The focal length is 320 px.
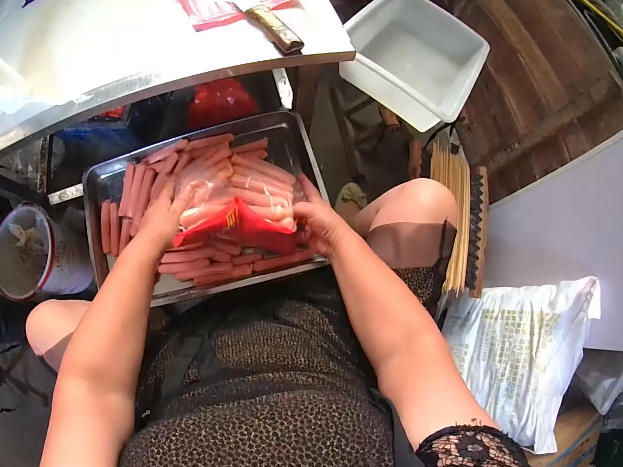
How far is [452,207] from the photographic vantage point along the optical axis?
446 mm

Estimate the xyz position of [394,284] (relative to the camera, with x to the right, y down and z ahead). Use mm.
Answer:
(106, 63, 393)

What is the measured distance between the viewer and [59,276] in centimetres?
61.5

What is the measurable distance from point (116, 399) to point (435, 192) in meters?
0.484

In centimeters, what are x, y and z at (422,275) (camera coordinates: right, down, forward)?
(16.0, 5.7, 43.4)

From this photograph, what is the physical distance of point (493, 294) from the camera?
2.336 ft

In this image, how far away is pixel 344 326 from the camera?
1.504 feet

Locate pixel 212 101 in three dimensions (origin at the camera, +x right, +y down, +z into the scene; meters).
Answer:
(-0.237, -0.340, 0.732)

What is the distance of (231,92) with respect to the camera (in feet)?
2.405

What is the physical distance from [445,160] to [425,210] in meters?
0.353

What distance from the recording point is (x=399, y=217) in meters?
0.448

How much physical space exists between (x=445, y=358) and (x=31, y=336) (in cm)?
57.4

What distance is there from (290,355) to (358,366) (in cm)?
10.7

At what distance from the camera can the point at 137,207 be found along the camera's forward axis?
56.6 centimetres

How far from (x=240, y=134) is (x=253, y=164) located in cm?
14.4

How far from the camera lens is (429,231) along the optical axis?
43.7cm

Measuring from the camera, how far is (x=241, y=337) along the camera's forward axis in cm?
42.6
